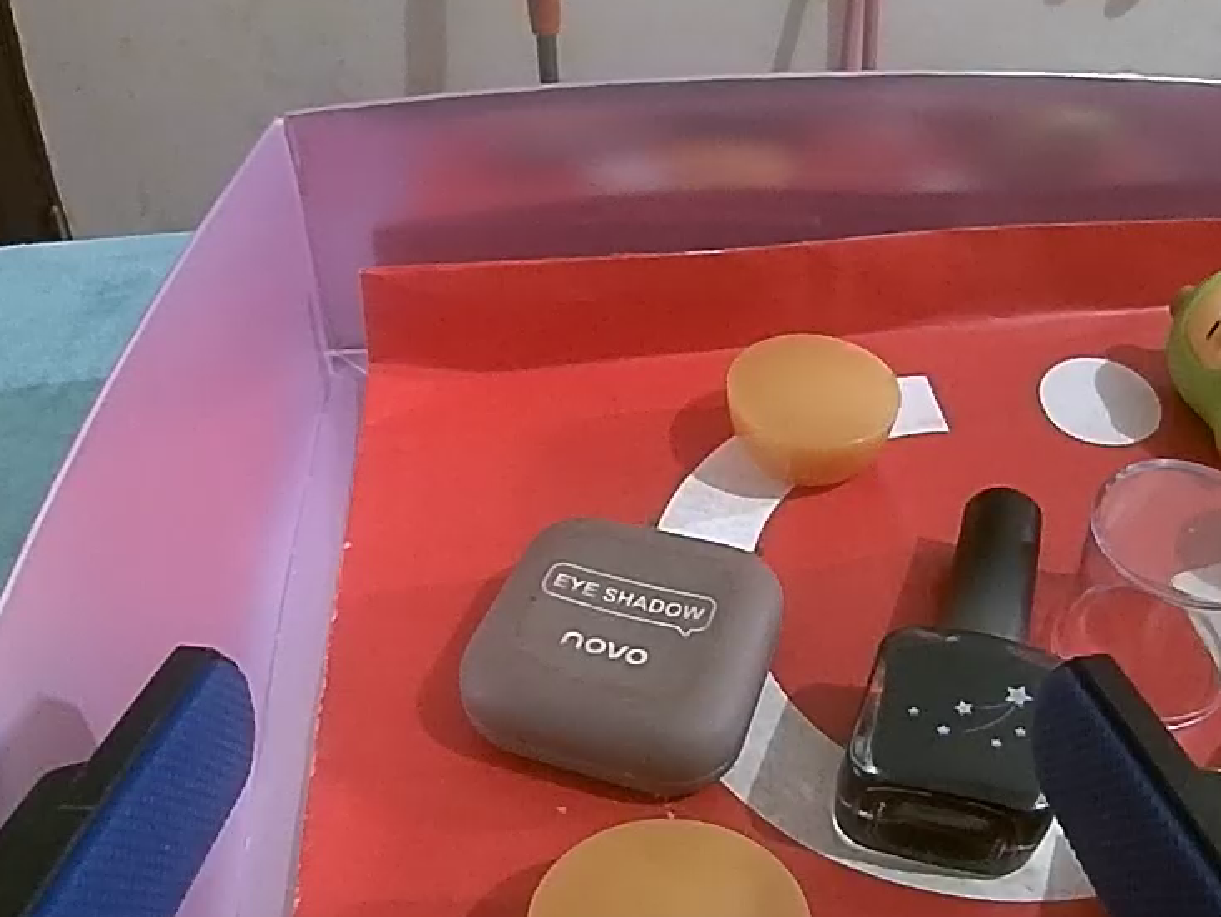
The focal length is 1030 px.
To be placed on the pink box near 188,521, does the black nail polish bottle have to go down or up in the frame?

up

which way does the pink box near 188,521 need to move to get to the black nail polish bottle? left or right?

right

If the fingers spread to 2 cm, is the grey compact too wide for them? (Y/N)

Y

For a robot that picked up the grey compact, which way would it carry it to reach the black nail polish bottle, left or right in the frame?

right

